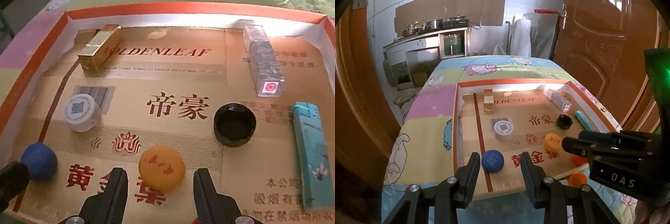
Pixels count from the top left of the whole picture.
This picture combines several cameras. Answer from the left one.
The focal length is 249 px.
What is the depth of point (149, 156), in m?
0.161
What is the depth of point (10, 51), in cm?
29.5
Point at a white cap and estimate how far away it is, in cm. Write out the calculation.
Pixel: (81, 112)
Opposite edges: (66, 122), (97, 103)
Apparent size = sqrt((97 - 66)**2 + (122 - 103)**2) = 36 px
Real size ~ 2.9 cm
Distance = focal length * real size / apparent size = 249 * 2.9 / 36 = 20.1 cm
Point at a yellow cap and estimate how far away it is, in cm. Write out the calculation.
Pixel: (161, 166)
Opposite edges: (148, 148), (174, 187)
Apparent size = sqrt((174 - 148)**2 + (187 - 148)**2) = 47 px
Real size ~ 3.1 cm
Distance = focal length * real size / apparent size = 249 * 3.1 / 47 = 16.4 cm
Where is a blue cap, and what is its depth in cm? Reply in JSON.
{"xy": [39, 156], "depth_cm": 17.0}
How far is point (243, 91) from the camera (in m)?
0.195
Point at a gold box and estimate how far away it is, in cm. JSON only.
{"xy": [99, 52], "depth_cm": 22.7}
